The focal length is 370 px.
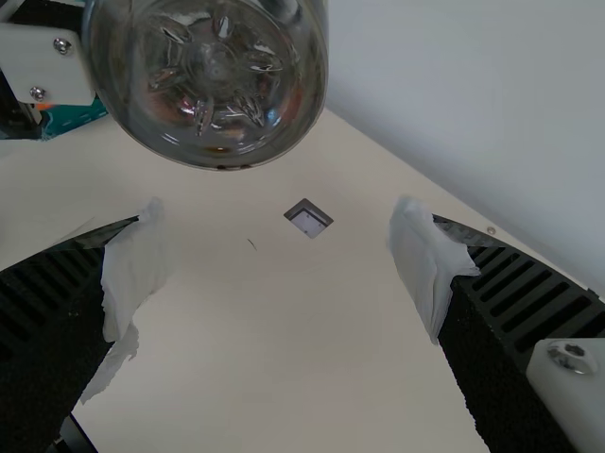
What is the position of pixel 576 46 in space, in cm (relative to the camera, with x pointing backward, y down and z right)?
(-45.4, -22.3, 33.7)

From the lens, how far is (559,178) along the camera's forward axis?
21.58 inches

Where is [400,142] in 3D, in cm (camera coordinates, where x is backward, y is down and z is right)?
(-70.7, -15.9, 18.5)

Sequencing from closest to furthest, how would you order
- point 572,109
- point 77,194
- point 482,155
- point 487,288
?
point 487,288, point 572,109, point 77,194, point 482,155

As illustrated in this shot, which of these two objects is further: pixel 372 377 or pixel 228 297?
pixel 228 297

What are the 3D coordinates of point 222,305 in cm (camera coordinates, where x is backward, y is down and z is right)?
(-48.0, 10.2, -10.4)

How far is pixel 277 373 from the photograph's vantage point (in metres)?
0.440

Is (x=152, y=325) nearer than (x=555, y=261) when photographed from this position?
Yes

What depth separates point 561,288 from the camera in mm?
78

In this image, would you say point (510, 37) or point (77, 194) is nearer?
point (510, 37)

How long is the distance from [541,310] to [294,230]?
487 millimetres

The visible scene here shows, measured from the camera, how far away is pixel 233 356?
446mm

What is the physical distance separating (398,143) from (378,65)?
0.482 ft

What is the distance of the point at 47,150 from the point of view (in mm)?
592

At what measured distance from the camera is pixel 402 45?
0.605m

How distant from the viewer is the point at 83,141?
612 millimetres

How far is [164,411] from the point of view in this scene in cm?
40.4

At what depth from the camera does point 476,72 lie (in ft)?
1.799

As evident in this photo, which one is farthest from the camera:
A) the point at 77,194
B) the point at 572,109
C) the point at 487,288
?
the point at 77,194

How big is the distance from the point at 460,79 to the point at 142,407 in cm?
62.2

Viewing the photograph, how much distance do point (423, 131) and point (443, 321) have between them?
0.627 m

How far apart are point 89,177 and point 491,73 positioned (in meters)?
0.625

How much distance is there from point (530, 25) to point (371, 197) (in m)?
0.312
